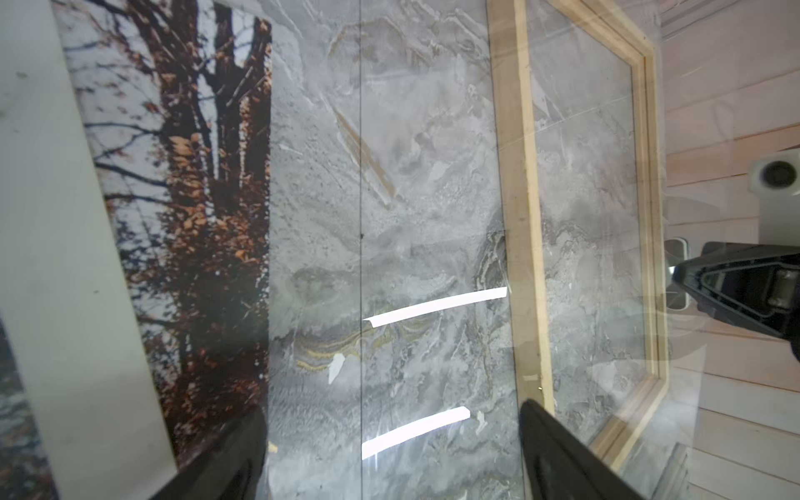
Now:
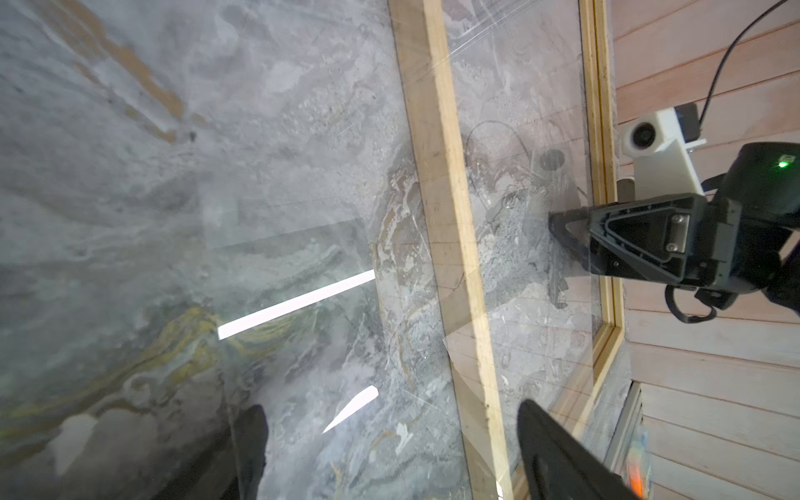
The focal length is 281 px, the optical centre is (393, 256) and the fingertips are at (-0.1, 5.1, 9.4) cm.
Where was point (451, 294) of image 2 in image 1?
[522, 320]
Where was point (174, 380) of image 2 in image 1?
[375, 345]
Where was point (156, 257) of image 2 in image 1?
[375, 273]
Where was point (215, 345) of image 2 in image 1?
[393, 328]
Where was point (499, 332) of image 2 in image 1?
[552, 359]
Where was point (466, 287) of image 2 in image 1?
[536, 315]
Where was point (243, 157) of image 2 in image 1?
[416, 218]
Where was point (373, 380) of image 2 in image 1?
[466, 374]
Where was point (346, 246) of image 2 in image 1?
[460, 277]
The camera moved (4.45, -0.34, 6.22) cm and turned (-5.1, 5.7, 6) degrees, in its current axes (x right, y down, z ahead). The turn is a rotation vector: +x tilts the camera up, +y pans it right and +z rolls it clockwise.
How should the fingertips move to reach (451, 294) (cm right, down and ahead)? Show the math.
In image 1: (522, 320)
Lens distortion: small
With the camera's turn undone = (522, 320) rotated by (5.1, -5.7, -6) degrees = (492, 281)
Shift in x = 492 − 451 = 41 px
Pixels from centre = 492 − 393 = 99 px
Depth = (focal length × move right − pixels from centre × move ahead) ÷ shift = (281 × 4.45 − 99 × 6.22) ÷ 41 = (1250.45 − 615.78) ÷ 41 = 634.67 ÷ 41 = 15.5 cm
Right of the camera ≈ 3.2 cm
Down from the camera ≈ 1.9 cm
Offset = (right, down, depth) − fingertips = (3.2, 1.9, 15.5) − (-0.1, 5.1, 9.4) = (3.3, -3.2, 6.1) cm
Between the fingers? no
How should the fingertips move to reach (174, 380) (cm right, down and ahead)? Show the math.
In image 1: (375, 345)
Lens distortion: small
With the camera's turn undone = (375, 345) rotated by (5.1, -5.7, -6) degrees = (355, 322)
Shift in x = 355 − 174 = 181 px
Pixels from centre = 355 − 393 = -38 px
Depth = (focal length × move right − pixels from centre × move ahead) ÷ shift = (281 × 4.45 − (-38) × 6.22) ÷ 181 = (1250.45 − (-236.36)) ÷ 181 = 1486.81 ÷ 181 = 8.2 cm
Right of the camera ≈ -6.4 cm
Down from the camera ≈ 3.4 cm
Offset = (right, down, depth) − fingertips = (-6.4, 3.4, 8.2) − (-0.1, 5.1, 9.4) = (-6.3, -1.7, -1.2) cm
Between the fingers? no
